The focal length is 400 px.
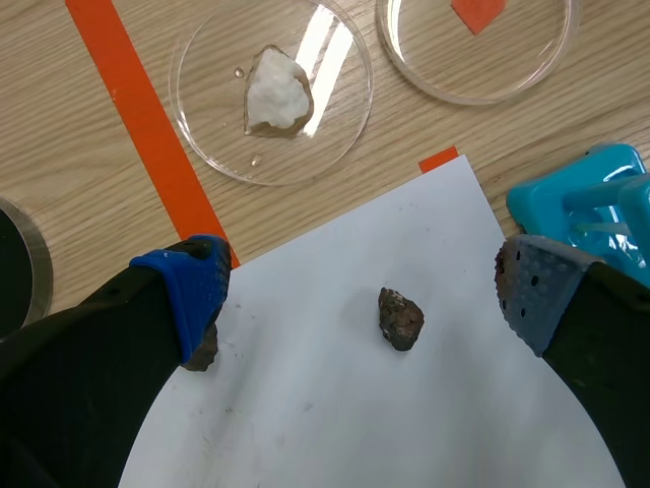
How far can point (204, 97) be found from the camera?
0.190 m

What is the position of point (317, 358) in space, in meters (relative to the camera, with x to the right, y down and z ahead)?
(-0.005, 0.051, 0.191)

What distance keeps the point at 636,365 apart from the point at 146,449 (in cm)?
20.0

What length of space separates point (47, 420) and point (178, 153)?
0.151 metres

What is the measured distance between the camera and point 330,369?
0.191 m

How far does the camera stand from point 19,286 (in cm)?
18.5

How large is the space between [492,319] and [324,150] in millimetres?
114

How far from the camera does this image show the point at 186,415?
19.0 cm

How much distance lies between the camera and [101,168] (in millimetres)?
190

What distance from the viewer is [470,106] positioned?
0.627 feet

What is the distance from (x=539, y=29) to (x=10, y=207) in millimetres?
267

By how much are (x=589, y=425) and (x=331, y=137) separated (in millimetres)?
186

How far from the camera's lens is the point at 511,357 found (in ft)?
0.627

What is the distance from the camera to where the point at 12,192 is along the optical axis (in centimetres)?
19.0

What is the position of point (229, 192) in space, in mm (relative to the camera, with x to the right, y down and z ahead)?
(-47, -28, 191)

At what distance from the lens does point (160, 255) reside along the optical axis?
0.313ft

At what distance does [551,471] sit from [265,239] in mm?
178

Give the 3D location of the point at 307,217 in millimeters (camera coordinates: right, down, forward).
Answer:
(-10, -16, 191)
